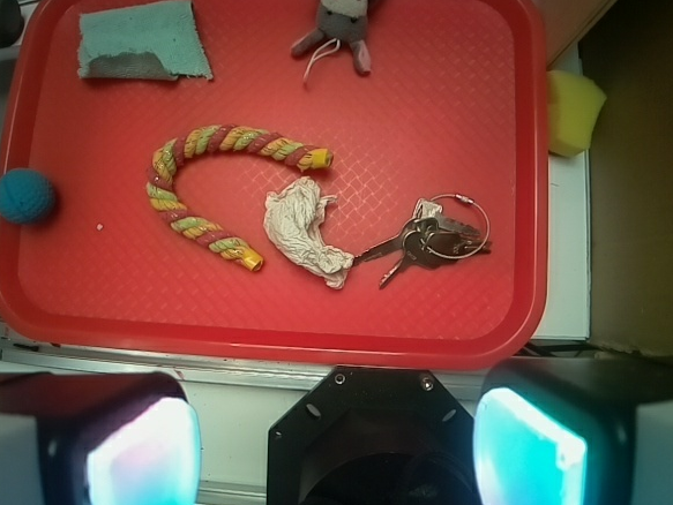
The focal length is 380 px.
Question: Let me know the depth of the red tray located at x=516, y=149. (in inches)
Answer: The camera is 12.3 inches from the red tray located at x=516, y=149.

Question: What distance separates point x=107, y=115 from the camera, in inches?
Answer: Depth: 12.4 inches.

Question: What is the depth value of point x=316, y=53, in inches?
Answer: Roughly 12.5 inches.

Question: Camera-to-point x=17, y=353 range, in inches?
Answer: Point x=17, y=353 sits about 12.5 inches away.

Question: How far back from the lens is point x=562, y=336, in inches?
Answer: It's about 11.9 inches away.

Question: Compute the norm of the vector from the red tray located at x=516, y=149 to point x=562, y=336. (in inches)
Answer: It's about 6.1 inches.

